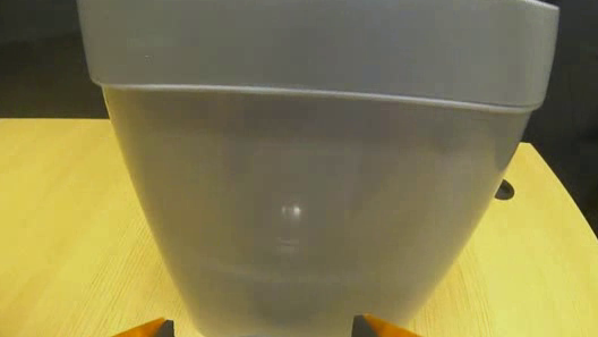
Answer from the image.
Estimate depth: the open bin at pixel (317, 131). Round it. Its depth is about 0.12 metres.
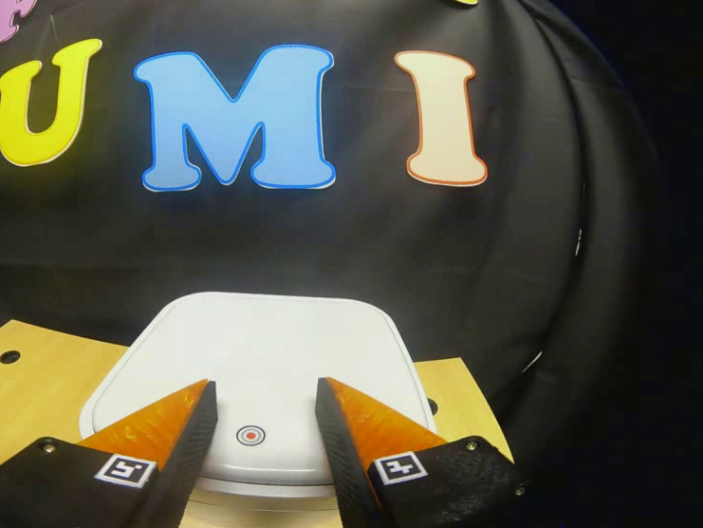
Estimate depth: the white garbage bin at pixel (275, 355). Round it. Its depth is about 0.19 metres.
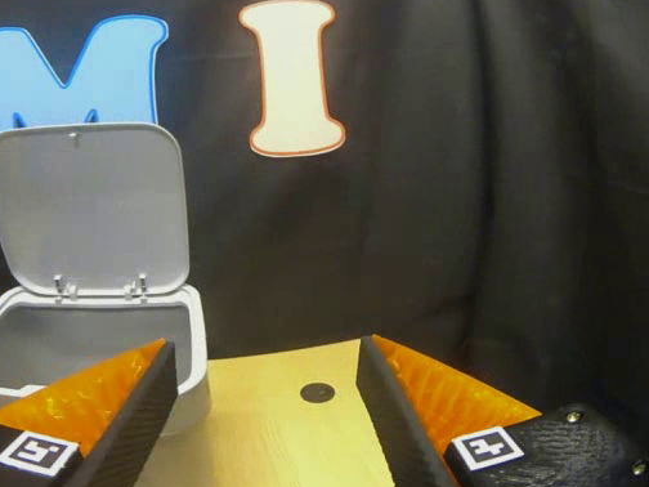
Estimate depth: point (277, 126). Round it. Its depth is about 0.65 metres.
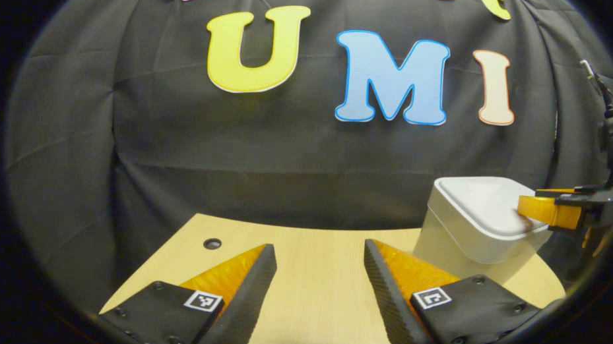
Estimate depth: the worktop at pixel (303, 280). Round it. Its depth is about 0.47 metres.
